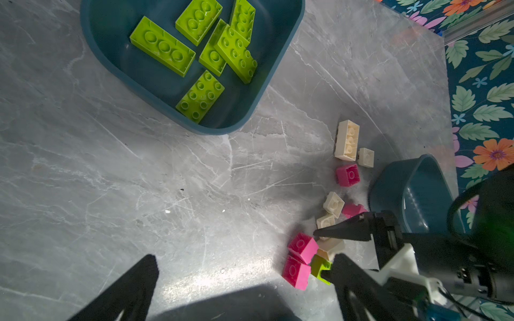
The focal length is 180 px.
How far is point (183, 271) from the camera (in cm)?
21.9
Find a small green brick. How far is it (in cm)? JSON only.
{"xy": [204, 92], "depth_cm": 22.8}
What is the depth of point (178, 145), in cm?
22.5
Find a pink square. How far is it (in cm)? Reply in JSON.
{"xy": [297, 271], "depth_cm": 25.8}
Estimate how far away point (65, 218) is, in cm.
17.8
